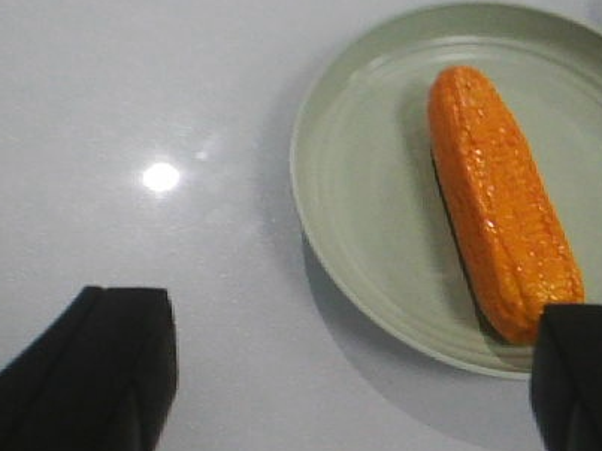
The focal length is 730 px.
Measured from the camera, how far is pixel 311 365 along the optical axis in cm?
31.2

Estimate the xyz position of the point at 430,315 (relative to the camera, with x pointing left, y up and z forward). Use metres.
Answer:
(-0.055, -0.038, 0.311)

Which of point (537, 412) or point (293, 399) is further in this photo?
point (293, 399)

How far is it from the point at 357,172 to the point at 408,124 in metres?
0.039

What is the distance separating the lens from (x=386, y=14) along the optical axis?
39.7 centimetres

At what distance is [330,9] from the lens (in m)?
0.397

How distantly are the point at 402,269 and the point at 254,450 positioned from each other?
0.095 metres

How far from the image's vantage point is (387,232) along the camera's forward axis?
12.92 inches

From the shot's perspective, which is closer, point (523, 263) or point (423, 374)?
point (523, 263)

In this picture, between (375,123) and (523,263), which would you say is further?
(375,123)

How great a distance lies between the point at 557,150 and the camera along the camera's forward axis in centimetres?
35.3

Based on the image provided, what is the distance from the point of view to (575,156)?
1.154 ft

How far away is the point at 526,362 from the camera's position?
0.297 m

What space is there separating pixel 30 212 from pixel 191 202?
7.0cm

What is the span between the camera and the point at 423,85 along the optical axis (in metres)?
0.364

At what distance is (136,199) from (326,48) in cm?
12.7

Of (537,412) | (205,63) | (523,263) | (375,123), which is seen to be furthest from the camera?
(205,63)

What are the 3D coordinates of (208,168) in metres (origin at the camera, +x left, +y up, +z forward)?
(0.044, 0.027, 0.351)

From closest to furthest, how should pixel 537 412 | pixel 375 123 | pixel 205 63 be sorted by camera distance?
pixel 537 412 → pixel 375 123 → pixel 205 63

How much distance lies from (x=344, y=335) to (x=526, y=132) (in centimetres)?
13.8

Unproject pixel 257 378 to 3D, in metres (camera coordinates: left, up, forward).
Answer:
(0.017, -0.063, 0.309)

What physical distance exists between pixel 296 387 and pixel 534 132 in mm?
171

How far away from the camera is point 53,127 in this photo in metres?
0.360
